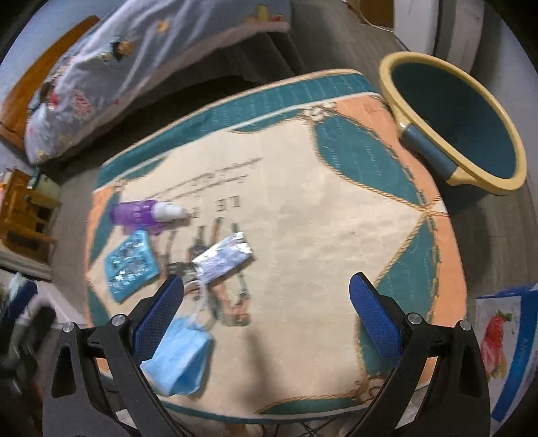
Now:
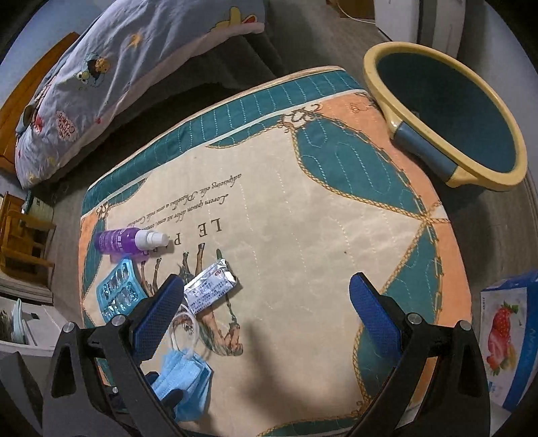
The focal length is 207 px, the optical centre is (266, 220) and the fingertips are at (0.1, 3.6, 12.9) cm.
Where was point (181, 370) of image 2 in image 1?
[182, 340]
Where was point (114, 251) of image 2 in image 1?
[128, 222]
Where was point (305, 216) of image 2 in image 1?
[318, 199]
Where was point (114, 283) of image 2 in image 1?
[125, 254]
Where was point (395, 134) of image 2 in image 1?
[403, 135]
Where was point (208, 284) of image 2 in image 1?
[223, 254]
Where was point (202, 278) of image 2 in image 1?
[217, 249]
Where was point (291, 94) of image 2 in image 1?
[310, 91]
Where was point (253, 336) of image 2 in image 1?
[261, 308]
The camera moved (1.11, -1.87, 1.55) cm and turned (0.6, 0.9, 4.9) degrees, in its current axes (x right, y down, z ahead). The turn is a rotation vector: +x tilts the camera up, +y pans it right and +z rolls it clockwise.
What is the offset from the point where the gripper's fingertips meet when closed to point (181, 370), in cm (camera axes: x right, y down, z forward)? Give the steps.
Same point in image 1: (182, 340)
Lens distortion: too large to triangulate
Depth ≈ 13.8 cm
Right of the camera ≈ -7.6 cm
Down from the camera ≈ 13.5 cm
Offset = (right, down, depth) − fingertips = (-7.6, 13.5, 13.8) − (0.1, 3.6, 12.9) = (-7.7, 9.9, 0.9) cm
Between the fingers? no
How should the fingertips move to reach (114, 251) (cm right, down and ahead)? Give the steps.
Same point in image 1: (128, 222)
Lens distortion: too large to triangulate
Depth ≈ 19.8 cm
Right of the camera ≈ -18.2 cm
Down from the camera ≈ 3.7 cm
Offset = (right, down, depth) − fingertips = (-18.2, 3.7, 19.8) − (0.1, 3.6, 12.9) = (-18.3, 0.1, 6.9) cm
Between the fingers? no
